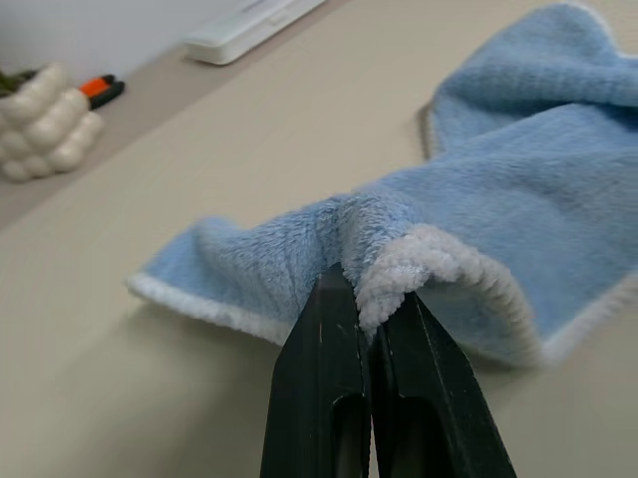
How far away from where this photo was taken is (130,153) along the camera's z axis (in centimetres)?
36.5

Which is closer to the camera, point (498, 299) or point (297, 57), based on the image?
point (498, 299)

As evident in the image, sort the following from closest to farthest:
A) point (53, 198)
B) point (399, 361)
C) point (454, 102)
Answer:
point (399, 361) < point (454, 102) < point (53, 198)

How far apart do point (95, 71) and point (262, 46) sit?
0.236 metres

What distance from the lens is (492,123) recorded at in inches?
8.75

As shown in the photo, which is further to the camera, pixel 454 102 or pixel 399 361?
pixel 454 102

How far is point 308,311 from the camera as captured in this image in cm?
7.1

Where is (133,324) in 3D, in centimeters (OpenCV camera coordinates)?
(-9.8, 4.4, 20.5)

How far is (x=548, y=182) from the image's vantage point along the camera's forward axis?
0.492ft

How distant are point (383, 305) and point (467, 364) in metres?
0.017

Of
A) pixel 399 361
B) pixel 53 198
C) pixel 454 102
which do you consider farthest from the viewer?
pixel 53 198

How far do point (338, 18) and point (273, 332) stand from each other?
1.472ft

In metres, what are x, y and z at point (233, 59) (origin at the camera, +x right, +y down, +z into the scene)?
(-0.100, -0.214, 0.459)

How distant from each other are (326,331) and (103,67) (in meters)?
0.591

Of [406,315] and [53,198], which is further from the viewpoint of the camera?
[53,198]

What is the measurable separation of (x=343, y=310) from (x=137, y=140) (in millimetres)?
377

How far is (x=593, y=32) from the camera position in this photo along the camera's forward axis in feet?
0.748

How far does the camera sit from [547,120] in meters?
0.192

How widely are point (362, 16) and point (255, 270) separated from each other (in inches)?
16.79

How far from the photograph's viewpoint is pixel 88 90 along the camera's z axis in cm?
49.2

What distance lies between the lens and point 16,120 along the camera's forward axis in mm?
355

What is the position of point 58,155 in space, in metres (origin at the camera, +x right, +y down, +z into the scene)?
(-0.254, -0.083, 0.377)

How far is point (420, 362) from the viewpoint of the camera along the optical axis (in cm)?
6.3
